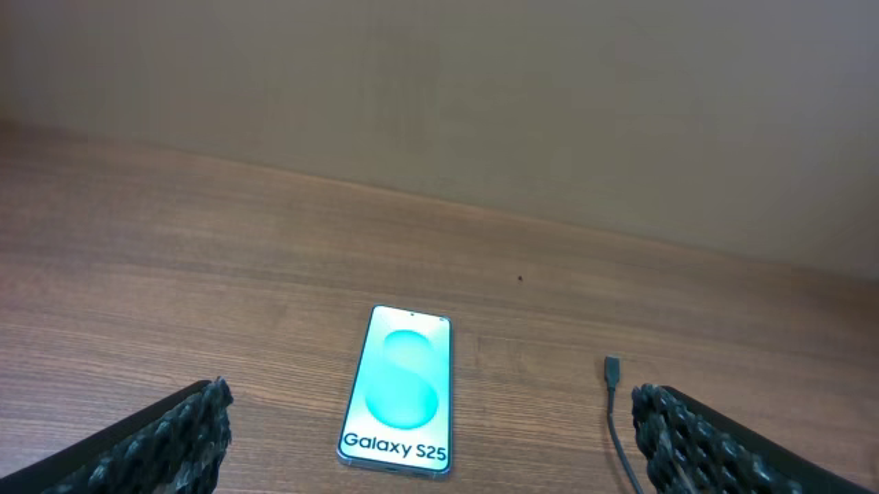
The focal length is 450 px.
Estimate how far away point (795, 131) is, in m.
0.59
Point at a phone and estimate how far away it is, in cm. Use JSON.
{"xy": [394, 438], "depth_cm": 27.6}
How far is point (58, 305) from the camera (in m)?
0.32
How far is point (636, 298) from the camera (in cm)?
50.6
